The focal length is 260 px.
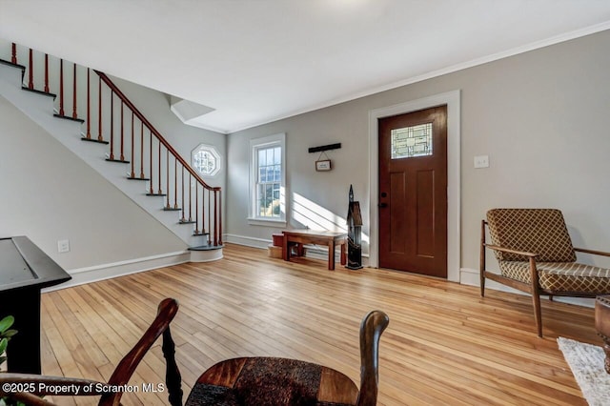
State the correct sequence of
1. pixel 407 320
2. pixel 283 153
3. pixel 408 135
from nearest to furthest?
pixel 407 320 < pixel 408 135 < pixel 283 153

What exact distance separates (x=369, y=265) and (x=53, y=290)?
375 centimetres

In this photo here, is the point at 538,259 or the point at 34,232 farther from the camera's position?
the point at 34,232

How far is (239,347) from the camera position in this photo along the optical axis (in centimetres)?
174

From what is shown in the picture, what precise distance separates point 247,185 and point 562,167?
15.7ft

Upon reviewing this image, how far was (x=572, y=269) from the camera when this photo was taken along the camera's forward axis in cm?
200

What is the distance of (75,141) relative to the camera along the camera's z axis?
10.1ft

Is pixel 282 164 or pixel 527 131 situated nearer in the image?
pixel 527 131

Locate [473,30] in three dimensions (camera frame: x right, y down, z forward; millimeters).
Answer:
(1519, -1562, 2352)

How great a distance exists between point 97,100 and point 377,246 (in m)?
4.83

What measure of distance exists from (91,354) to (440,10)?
3554 mm

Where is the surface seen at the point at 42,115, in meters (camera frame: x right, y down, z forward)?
(-2.90, -0.96, 2.88)

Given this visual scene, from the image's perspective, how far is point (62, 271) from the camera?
3.66ft

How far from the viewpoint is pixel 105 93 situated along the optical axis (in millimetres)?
4141

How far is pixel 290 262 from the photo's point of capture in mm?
4055

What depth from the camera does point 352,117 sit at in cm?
391

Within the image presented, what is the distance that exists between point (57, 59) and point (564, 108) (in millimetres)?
6250

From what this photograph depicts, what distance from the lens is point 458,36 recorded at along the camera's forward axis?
2451 mm

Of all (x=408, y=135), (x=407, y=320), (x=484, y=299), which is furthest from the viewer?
(x=408, y=135)

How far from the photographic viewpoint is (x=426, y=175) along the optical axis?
328cm

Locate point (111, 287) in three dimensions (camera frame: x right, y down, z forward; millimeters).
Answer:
(-2193, 958, 2959)

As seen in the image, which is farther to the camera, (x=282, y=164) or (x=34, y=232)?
(x=282, y=164)

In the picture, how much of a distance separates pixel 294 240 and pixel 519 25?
349 centimetres
